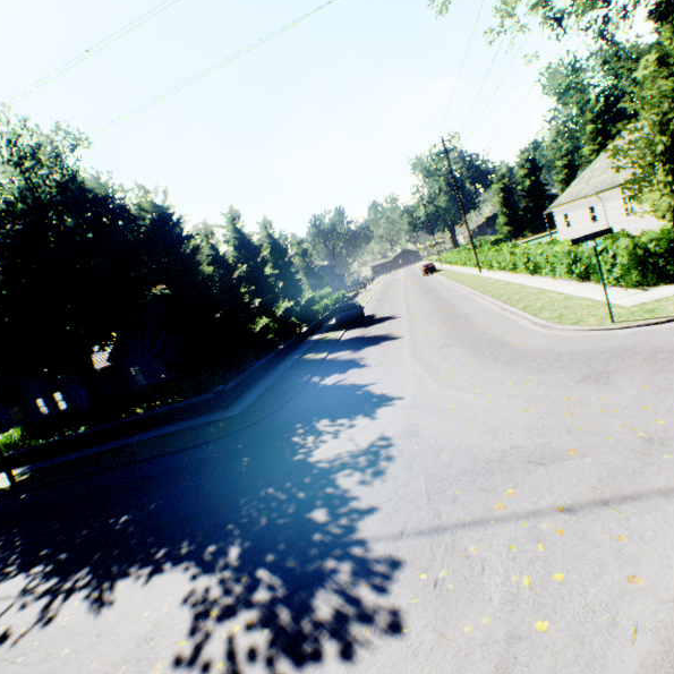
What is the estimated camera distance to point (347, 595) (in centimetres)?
440

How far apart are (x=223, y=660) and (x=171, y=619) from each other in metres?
1.32

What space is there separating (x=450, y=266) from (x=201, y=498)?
51.3 meters

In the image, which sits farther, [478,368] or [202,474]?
[478,368]

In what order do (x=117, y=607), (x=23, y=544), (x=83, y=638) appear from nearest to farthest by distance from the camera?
(x=83, y=638), (x=117, y=607), (x=23, y=544)

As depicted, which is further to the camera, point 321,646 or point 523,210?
point 523,210

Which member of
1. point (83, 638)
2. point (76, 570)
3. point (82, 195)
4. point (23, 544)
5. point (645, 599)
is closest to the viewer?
point (645, 599)

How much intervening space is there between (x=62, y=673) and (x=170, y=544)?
216 centimetres

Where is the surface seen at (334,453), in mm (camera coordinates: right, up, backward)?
(-53, -2574, -8064)

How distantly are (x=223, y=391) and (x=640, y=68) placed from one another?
1602 centimetres

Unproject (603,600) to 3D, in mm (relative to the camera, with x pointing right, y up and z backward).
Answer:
(2450, -2429, -3443)

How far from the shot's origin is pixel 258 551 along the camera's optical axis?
18.7 ft

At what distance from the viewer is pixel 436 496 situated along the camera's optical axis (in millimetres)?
5605

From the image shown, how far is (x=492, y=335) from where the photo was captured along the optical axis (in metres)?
12.9

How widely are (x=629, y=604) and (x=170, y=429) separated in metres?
14.9

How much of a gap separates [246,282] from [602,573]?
24.1 meters

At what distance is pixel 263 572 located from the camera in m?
5.22

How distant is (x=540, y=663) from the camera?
3134 mm

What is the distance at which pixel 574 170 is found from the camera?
188 feet

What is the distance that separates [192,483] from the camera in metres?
9.06

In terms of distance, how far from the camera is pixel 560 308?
12932mm

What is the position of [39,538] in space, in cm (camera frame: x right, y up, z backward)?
(-739, -499, -890)
